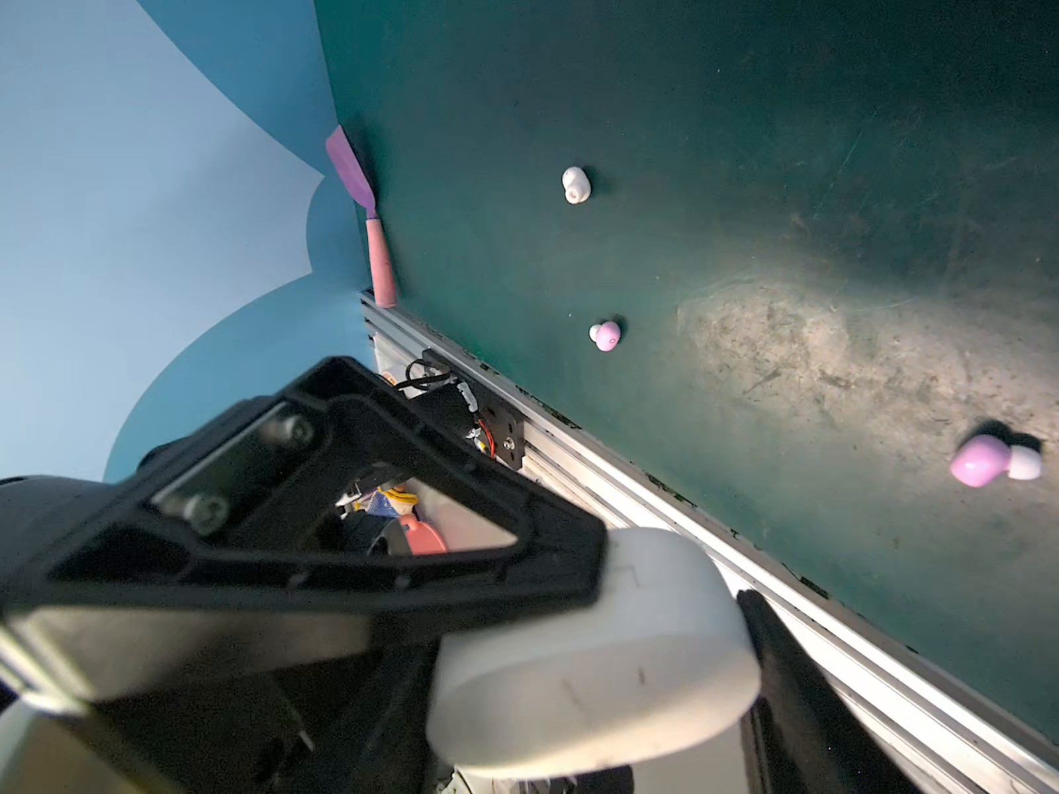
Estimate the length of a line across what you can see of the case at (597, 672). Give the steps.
Physical size ~ 5.6 cm
Edge pixels: (447, 761), (730, 594)
Apparent size = sqrt((730 - 447)**2 + (761 - 594)**2) = 329 px
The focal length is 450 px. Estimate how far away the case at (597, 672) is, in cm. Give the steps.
Distance from the camera = focal length * physical size / apparent size = 450 * 5.6 / 329 = 7.7 cm
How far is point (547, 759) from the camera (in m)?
0.076
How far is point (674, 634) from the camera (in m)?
0.071
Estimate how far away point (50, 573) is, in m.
0.068
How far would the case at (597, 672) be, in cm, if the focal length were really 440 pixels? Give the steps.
Distance from the camera = focal length * physical size / apparent size = 440 * 5.6 / 329 = 7.5 cm
